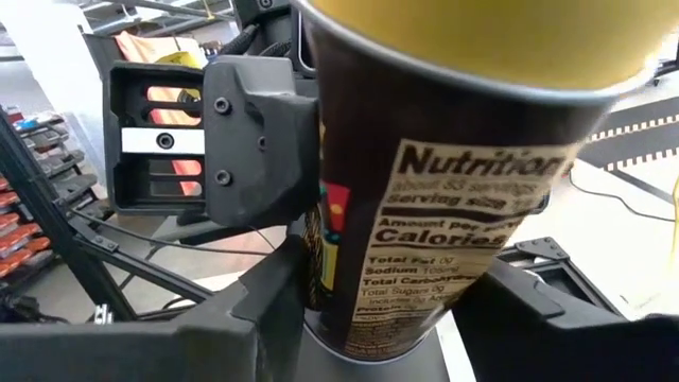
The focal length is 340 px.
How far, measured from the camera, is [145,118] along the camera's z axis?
140 mm

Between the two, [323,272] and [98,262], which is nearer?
[323,272]

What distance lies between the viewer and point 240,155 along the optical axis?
118mm

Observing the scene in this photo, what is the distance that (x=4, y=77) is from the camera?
2.918 metres

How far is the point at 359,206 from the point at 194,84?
11.6 centimetres

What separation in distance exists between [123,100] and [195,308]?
110mm

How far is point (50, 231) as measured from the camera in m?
0.486

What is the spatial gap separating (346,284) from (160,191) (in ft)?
0.343

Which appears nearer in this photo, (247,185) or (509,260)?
(247,185)

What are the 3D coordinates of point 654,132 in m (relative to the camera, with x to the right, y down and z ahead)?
(2.140, -0.420, 2.352)

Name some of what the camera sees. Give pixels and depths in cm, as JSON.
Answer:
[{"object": "jar", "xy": [424, 202], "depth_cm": 5.9}]

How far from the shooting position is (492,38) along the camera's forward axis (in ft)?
0.136

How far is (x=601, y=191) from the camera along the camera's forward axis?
1883mm

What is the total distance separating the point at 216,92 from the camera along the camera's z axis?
119mm

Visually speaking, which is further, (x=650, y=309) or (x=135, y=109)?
(x=650, y=309)

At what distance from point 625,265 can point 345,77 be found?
5.914 feet

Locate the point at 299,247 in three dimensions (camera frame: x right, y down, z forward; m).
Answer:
(-0.012, 0.015, 0.097)

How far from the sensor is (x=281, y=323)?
0.078 meters
